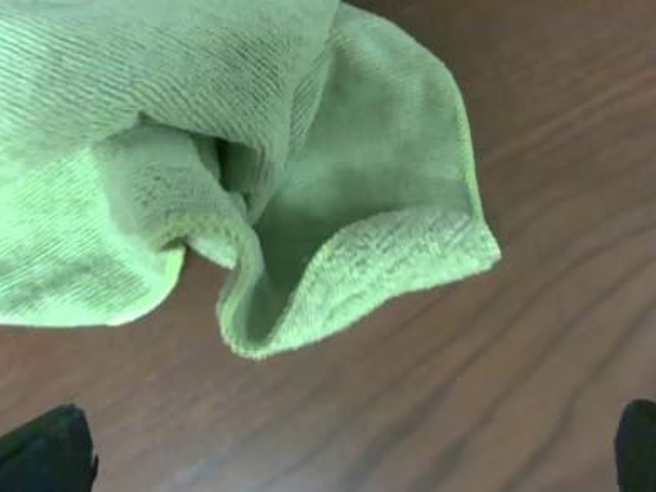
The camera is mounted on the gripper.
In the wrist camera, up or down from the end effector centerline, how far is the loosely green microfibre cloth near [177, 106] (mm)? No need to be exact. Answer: Up 44mm.
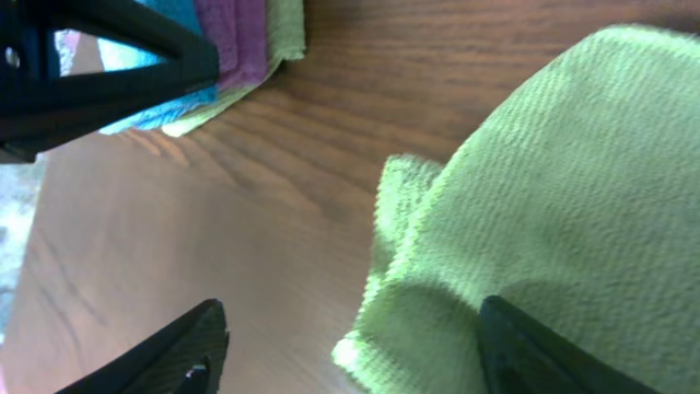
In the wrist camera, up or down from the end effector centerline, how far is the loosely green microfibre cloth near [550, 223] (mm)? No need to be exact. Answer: Up 28mm.
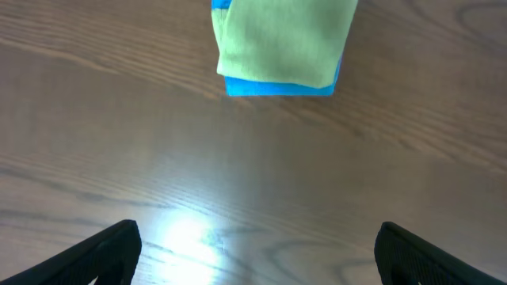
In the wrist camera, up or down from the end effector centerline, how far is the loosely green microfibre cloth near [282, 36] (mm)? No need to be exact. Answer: Up 52mm.
